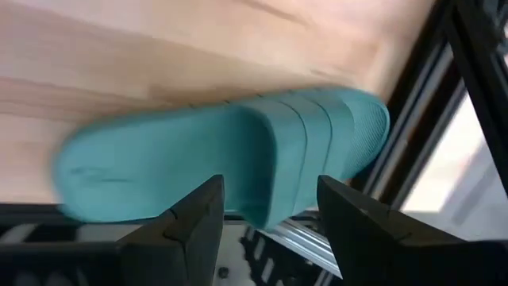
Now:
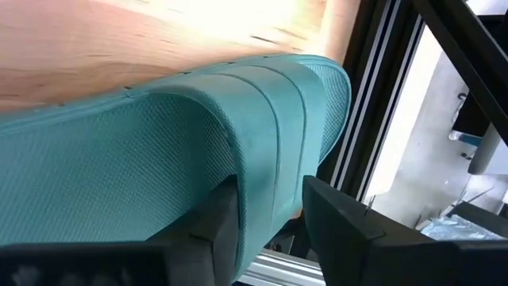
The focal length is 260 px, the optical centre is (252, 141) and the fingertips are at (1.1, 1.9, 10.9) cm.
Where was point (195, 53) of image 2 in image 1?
[272, 81]
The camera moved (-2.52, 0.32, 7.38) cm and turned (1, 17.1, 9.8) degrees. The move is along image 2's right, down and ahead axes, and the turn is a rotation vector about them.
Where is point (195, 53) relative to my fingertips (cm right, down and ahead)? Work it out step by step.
Match in image 1: (272, 81)
Lens distortion: small
Corrected for the turn = (272, 81) rotated by (-1, -17.1, -9.8) degrees = (183, 88)
Parallax in y = 88 - 53 = 35 px
Pixels from centre = 88 - 141 = -53 px
Depth = (focal length * move down - pixels from centre * move ahead) / parallax = (260 * 0.32 - (-53) * 7.38) / 35 = (83.2 - (-391.14)) / 35 = 474.34 / 35 = 13.6 cm
Right of the camera = (x - centre x) * depth / focal length = (195 - 252) * 13.6 / 260 = -3.0 cm
Down from the camera = (y - centre y) * depth / focal length = (53 - 141) * 13.6 / 260 = -4.6 cm
From the fingertips = (right, down, depth) - fingertips = (-3.0, -4.6, 13.6) - (1.1, 1.9, 10.9) = (-4.1, -6.5, 2.7) cm
Would the fingertips close on that exact spot? no
